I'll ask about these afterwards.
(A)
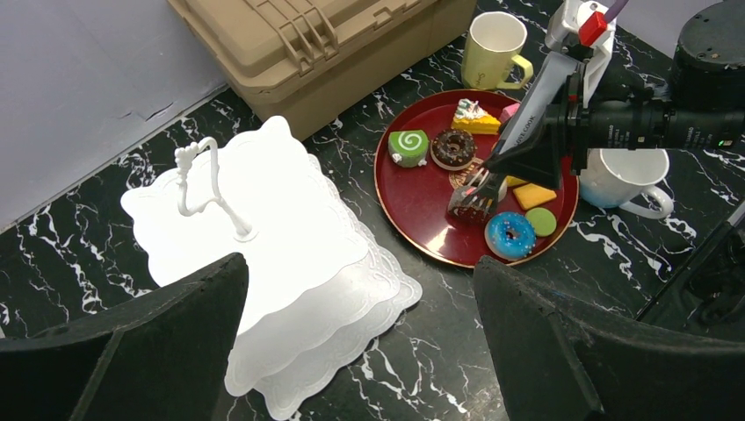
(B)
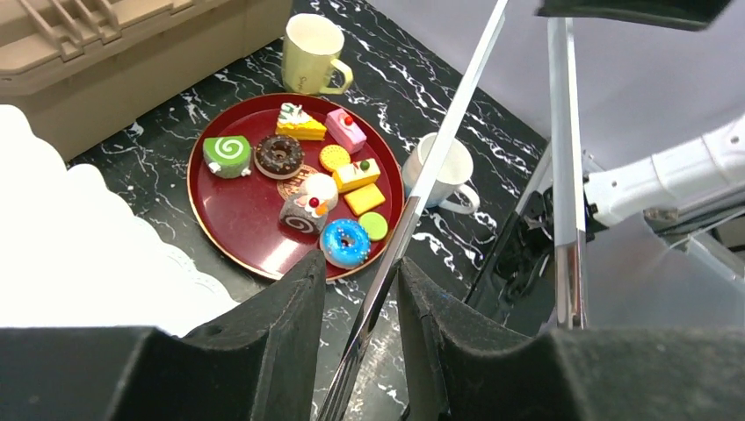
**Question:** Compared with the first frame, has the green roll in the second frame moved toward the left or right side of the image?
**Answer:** Left

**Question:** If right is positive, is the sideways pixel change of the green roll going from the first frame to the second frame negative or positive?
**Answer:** Negative

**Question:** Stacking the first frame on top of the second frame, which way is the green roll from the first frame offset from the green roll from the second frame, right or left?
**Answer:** Right

